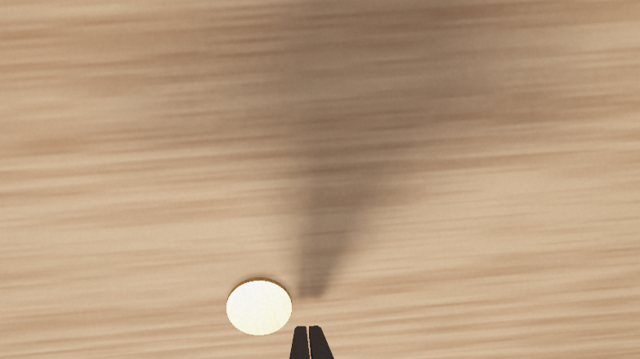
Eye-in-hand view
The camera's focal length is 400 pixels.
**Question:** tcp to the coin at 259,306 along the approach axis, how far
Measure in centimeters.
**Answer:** 0.9 cm.

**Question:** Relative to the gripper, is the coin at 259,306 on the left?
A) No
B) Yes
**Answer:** B) Yes

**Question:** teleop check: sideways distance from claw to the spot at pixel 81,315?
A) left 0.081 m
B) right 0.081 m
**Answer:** A) left 0.081 m

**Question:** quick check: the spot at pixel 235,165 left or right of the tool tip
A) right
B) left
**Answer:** B) left

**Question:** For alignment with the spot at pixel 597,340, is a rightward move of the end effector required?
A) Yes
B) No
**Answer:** A) Yes

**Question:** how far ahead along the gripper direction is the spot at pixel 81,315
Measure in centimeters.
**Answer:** 1.0 cm.

